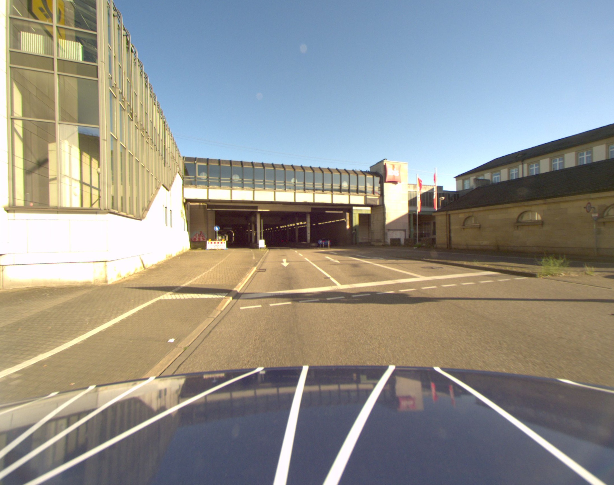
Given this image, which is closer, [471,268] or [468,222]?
[471,268]

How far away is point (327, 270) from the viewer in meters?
12.5

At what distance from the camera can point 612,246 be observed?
14022 mm

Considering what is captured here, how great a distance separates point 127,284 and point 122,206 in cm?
313

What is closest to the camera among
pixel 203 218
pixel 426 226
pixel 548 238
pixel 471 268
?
pixel 471 268

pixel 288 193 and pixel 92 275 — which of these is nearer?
pixel 92 275

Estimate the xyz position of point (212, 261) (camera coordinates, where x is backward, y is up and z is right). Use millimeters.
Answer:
(-17210, -1304, -6339)

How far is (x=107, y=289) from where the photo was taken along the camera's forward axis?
7.92 m

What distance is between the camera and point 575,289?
6.76 metres

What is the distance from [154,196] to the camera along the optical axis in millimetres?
13358

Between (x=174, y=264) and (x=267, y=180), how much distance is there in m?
18.5

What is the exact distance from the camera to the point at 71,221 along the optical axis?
7.76m

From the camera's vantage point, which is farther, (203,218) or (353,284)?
(203,218)

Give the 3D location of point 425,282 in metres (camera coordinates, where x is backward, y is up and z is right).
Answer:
(-8.44, -1.32, 3.92)

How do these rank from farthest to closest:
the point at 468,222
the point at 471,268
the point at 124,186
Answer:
1. the point at 468,222
2. the point at 471,268
3. the point at 124,186

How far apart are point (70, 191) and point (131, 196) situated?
2398 mm

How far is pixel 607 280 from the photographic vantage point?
321 inches

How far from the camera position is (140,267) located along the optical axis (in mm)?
11467

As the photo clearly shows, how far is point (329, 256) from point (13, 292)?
16.9m

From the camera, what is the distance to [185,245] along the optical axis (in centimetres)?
2746

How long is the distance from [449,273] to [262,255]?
51.9 feet

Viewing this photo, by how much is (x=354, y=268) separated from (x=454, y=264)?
4672 millimetres

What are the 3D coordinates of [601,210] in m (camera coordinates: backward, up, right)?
(-14.37, 1.77, 16.60)
